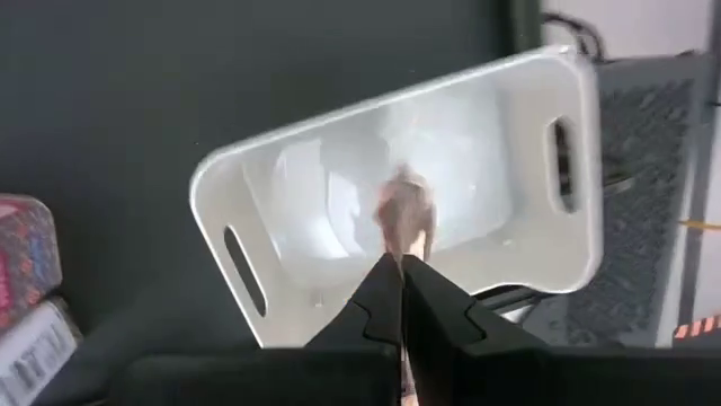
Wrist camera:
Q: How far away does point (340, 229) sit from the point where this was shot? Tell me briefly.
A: 26.6 centimetres or so.
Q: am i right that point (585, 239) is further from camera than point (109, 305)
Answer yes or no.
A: no
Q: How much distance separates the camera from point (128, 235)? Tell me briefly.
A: Depth: 24.7 centimetres.
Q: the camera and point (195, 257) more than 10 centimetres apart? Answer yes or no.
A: yes
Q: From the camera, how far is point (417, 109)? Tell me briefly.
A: I'd say 24.3 centimetres.
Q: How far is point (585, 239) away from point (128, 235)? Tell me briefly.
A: I get 28.7 centimetres.
